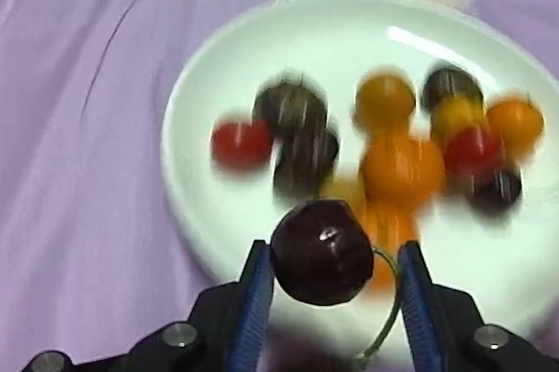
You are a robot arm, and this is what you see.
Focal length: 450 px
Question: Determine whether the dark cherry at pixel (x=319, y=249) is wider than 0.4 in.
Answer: Yep.

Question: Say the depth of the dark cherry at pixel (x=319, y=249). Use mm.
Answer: Somewhere near 109 mm.

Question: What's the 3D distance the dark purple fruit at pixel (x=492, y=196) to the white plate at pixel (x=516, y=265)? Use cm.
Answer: Just about 4.0 cm.

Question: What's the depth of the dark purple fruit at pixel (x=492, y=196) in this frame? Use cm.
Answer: 22.7 cm from the camera.

